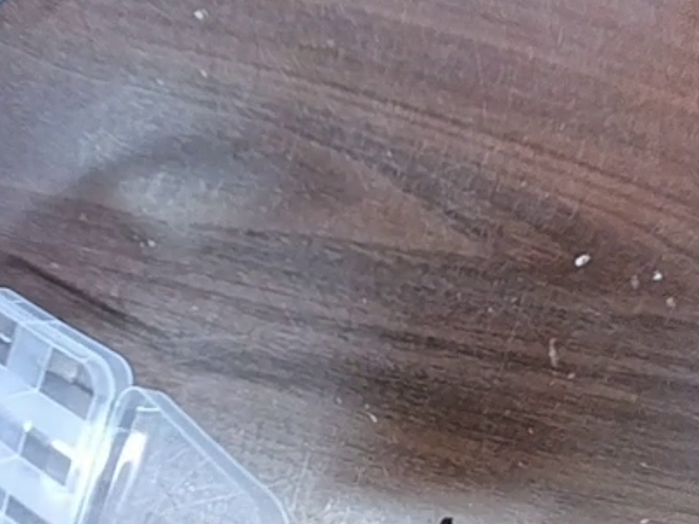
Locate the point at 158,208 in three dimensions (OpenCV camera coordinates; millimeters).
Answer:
(-54, -15, 161)

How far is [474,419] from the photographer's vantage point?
0.476 feet

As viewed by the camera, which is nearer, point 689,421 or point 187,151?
point 689,421

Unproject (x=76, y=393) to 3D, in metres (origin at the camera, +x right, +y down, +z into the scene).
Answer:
(-0.082, 0.040, 0.161)

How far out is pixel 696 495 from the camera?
5.29 inches

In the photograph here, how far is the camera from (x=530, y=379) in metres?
0.14

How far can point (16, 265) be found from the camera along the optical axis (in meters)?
0.17

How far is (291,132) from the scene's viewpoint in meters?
0.16

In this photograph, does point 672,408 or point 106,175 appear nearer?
point 672,408

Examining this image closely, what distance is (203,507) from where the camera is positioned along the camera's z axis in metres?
0.15

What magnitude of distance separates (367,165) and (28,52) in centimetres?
12.6

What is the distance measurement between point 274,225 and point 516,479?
9.3 centimetres

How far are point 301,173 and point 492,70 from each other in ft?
0.19

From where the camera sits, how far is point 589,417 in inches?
5.54

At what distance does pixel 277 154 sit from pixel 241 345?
0.05 meters

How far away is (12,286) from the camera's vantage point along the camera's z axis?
0.17 m

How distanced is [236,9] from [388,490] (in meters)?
0.14

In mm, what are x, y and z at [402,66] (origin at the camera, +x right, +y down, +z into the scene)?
(15, -53, 153)

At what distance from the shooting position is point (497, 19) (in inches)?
5.92

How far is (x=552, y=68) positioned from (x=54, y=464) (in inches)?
7.43

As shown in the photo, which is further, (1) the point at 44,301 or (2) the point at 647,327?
(1) the point at 44,301
